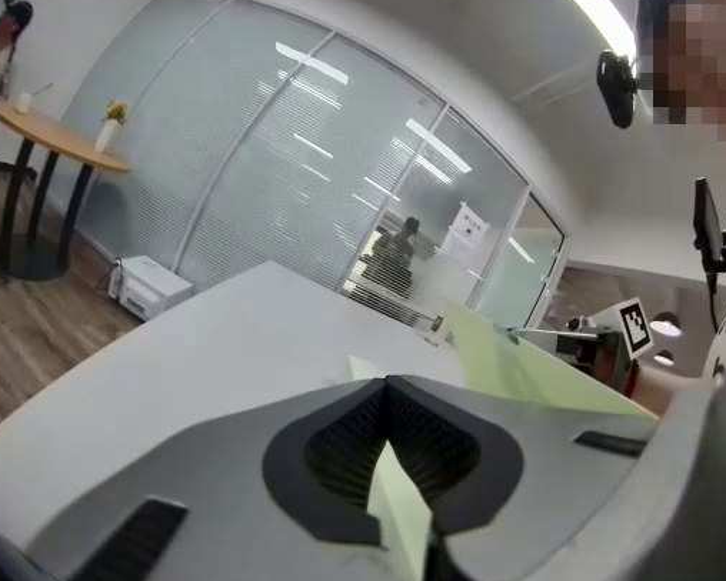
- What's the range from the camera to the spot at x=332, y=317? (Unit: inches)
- Roughly 24.0 inches.
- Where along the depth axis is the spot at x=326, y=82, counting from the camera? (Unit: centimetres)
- Roughly 107.5 centimetres.
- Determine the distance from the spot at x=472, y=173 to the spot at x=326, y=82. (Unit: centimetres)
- Roughly 126.7 centimetres.
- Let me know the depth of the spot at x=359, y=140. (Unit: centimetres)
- Roughly 122.7 centimetres.
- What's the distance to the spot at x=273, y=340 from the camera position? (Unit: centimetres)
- Roughly 33.6 centimetres.
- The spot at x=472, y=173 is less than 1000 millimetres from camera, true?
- Nope.
